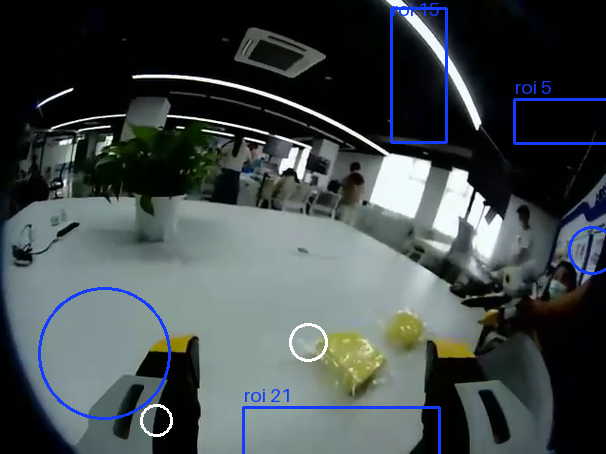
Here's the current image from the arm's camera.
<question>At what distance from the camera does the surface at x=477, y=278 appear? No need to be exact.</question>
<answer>Around 0.75 m</answer>
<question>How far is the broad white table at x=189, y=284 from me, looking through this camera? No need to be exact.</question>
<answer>Around 0.33 m</answer>
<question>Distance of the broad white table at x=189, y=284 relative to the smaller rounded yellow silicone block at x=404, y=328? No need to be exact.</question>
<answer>Around 0.42 m</answer>
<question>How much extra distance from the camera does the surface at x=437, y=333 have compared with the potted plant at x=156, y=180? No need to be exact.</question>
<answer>Around 0.06 m</answer>
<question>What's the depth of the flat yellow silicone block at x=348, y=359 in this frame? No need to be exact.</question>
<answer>Around 0.23 m</answer>
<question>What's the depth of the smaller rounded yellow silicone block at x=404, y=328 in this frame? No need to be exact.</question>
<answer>Around 0.33 m</answer>
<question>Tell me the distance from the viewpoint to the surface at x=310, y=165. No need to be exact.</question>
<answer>Around 3.62 m</answer>
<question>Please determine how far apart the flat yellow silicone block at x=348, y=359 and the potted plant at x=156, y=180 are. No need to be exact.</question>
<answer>Around 0.53 m</answer>
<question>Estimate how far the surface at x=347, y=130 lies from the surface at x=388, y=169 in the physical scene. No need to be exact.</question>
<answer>Around 1.88 m</answer>
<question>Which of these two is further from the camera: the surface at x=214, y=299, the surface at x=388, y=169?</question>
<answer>The surface at x=388, y=169</answer>
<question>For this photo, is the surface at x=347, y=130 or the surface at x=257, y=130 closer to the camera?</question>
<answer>The surface at x=347, y=130</answer>
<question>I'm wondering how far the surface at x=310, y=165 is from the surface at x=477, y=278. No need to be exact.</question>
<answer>Around 3.46 m</answer>
